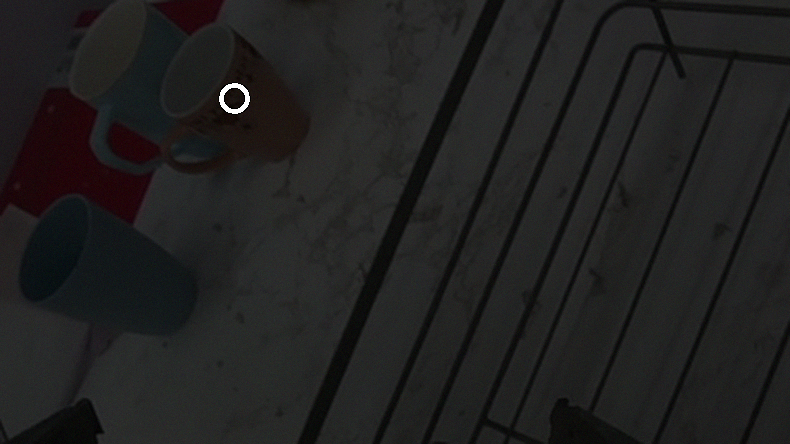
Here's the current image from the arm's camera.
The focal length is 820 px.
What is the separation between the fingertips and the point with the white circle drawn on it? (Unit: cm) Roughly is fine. 40 cm
